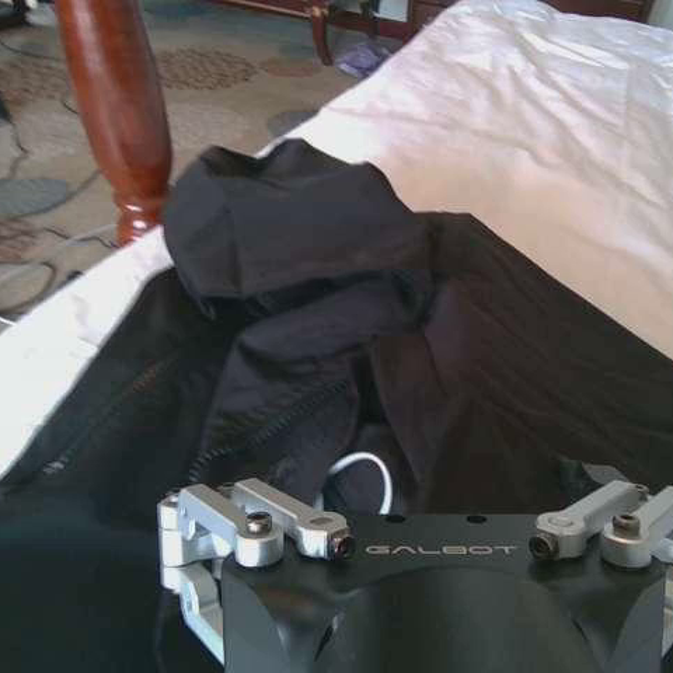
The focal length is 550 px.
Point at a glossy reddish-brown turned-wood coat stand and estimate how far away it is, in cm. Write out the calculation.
Pixel: (104, 35)
Edges: (82, 124), (163, 104)
Span in pixels = √((163 − 82)² + (124 − 104)²) = 83 px
Actual span ≈ 9.6 cm
Depth = focal length × actual span ÷ span in pixels = 550 × 9.6 ÷ 83 = 63.6 cm
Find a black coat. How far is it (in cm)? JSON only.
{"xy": [325, 321], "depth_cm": 32.6}
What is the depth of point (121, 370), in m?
0.310
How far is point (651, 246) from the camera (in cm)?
57.6
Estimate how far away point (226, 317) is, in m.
0.346
